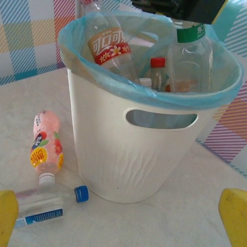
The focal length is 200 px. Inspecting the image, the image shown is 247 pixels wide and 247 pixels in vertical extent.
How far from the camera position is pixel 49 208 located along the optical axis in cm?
35.5

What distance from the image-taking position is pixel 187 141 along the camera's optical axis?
304mm

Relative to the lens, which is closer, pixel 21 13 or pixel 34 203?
pixel 34 203

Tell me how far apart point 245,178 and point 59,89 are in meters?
0.611

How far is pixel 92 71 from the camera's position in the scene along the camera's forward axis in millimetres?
222

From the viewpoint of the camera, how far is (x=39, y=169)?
15.77 inches

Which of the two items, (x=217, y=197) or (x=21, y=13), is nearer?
(x=217, y=197)

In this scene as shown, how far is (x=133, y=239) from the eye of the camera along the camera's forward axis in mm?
381

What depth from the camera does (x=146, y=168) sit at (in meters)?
0.325

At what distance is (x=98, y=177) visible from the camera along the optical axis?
36.9 centimetres

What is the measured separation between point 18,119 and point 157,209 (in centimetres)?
42.9

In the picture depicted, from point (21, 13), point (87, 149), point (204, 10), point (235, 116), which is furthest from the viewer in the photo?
point (21, 13)

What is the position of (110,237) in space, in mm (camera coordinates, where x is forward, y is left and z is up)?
(376, 25, -214)

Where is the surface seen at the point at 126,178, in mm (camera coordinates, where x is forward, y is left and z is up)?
(342, -5, -93)

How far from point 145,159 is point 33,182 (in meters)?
0.268

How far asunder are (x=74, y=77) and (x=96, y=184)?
0.234m

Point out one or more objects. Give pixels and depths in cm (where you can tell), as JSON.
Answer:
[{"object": "red cap", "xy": [157, 63], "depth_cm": 41.8}, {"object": "pink bottle", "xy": [46, 149], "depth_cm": 41.3}, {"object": "red label", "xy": [109, 46], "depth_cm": 30.9}, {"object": "clear blue-capped bottle", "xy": [50, 201]}, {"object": "filmy teal bag", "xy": [107, 77], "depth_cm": 21.5}]

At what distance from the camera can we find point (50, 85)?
681 mm
